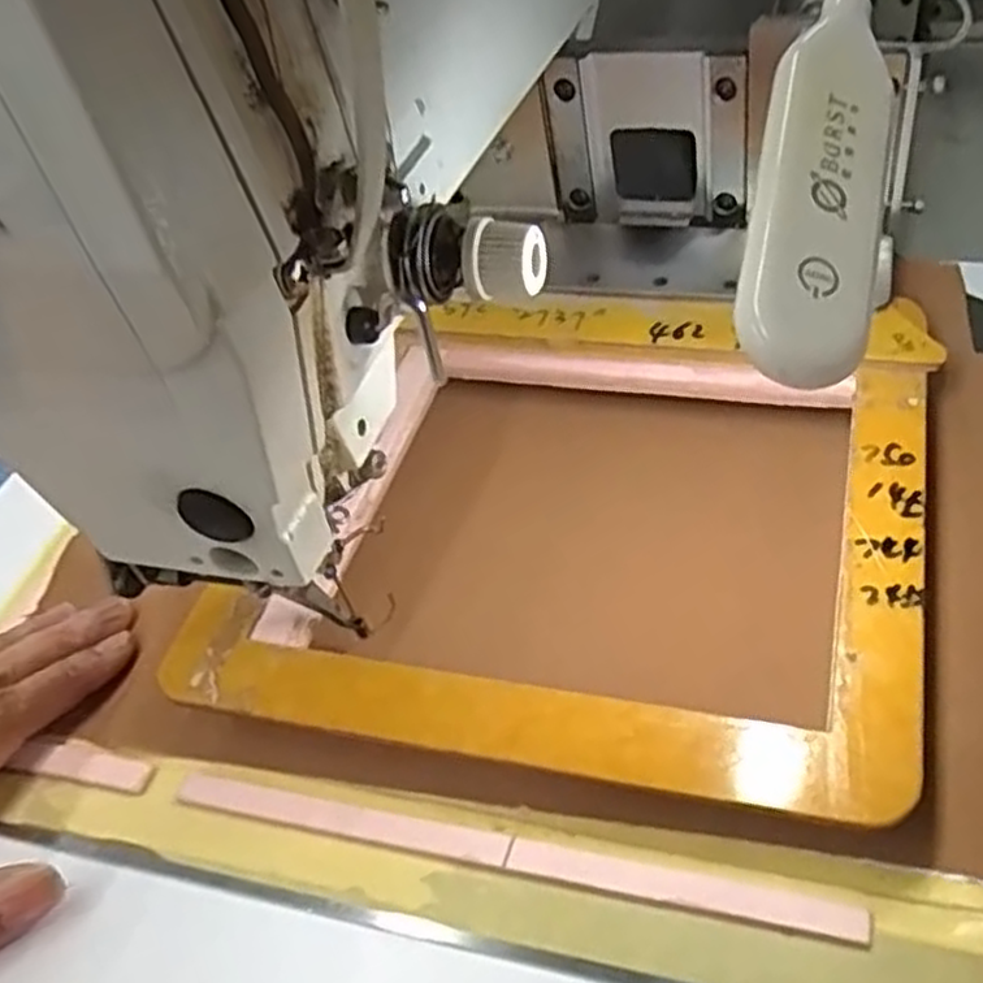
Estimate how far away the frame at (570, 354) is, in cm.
32.4
